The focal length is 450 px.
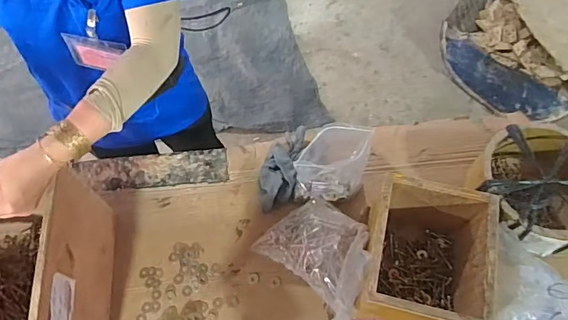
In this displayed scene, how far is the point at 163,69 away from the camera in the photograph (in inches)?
26.98

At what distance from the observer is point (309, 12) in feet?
6.725

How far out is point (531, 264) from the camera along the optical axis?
71.7cm

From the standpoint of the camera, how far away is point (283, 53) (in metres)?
1.933

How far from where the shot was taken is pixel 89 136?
616 millimetres

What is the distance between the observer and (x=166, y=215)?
0.862m

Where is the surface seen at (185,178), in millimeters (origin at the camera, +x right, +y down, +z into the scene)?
(-199, 38, 906)

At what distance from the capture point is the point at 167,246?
83.5cm

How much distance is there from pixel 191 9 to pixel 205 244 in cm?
153.9

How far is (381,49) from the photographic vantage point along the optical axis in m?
1.949

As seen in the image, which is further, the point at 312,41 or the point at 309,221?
the point at 312,41

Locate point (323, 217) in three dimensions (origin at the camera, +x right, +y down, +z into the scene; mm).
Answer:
(68, 100, 770)

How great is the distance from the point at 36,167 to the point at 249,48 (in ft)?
4.825

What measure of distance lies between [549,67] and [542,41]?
0.353 feet

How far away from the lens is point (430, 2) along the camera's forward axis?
2081 mm

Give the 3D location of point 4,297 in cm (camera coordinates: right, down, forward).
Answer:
(-48.3, 23.7, 77.1)

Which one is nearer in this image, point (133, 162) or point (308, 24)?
point (133, 162)

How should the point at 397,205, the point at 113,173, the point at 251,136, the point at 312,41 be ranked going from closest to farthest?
1. the point at 397,205
2. the point at 113,173
3. the point at 251,136
4. the point at 312,41

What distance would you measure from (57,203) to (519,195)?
78.2cm

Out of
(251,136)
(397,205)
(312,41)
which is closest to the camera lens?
(397,205)

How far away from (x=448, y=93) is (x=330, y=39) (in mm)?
562

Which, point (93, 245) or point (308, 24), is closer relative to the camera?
point (93, 245)

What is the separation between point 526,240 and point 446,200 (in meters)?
0.182
